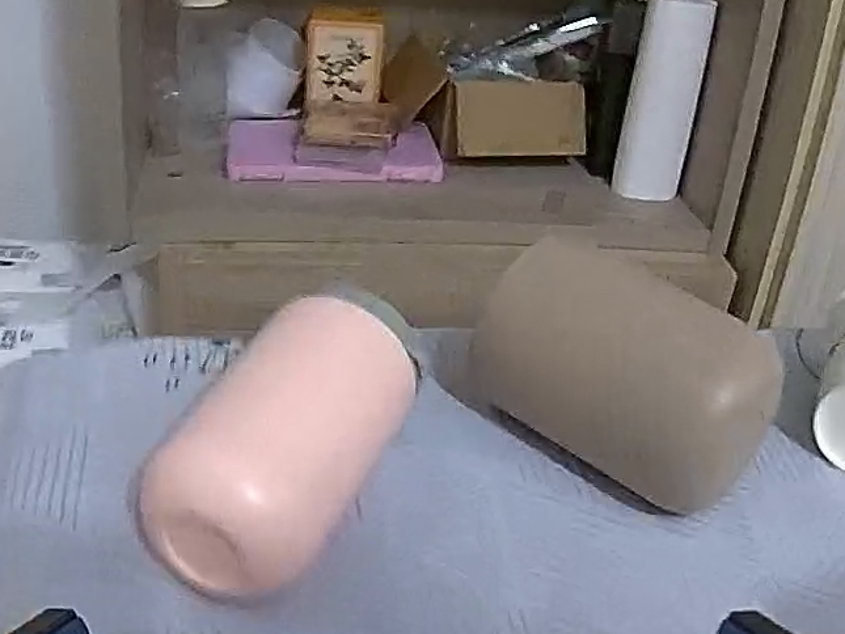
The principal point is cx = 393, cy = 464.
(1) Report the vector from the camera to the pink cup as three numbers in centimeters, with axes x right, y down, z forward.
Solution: [-4.3, 2.8, 28.5]
